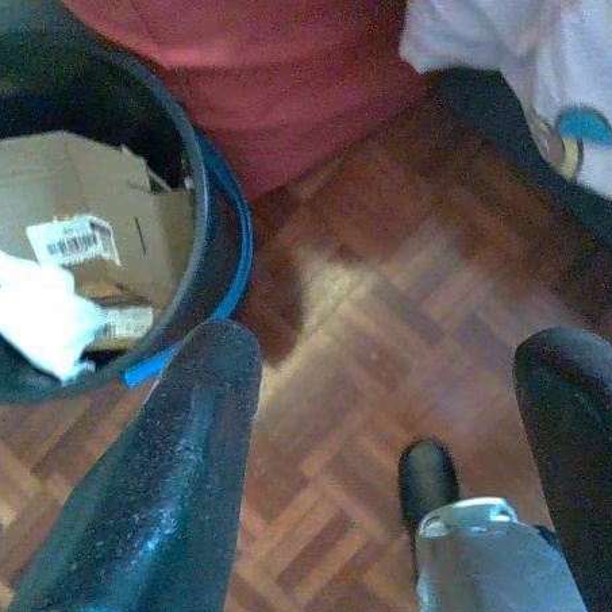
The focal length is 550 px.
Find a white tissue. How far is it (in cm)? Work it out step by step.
Location: (49, 323)
Edges: (11, 344), (59, 267)
Apparent size = sqrt((59 - 11)^2 + (344 - 267)^2) = 91 px
True size: about 8.4 cm
Distance from the camera = focal length * true size / apparent size = 550 * 8.4 / 91 = 50.8 cm
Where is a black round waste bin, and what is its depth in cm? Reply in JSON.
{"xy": [15, 84], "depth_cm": 47.4}
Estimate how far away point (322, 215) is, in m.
0.696
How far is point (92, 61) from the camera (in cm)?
44.0
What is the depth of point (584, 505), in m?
0.078
